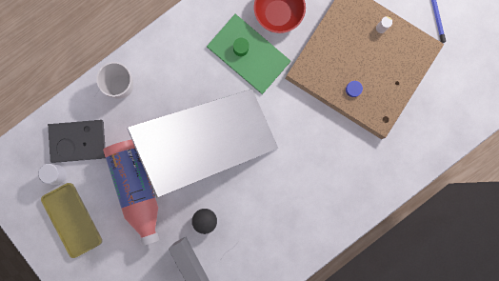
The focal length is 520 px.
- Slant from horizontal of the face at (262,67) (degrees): 0
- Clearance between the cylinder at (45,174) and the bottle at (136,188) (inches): 3.1
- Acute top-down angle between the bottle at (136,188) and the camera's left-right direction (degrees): 72
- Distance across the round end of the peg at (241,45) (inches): 1.0
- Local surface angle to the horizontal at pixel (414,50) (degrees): 0
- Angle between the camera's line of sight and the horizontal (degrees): 84
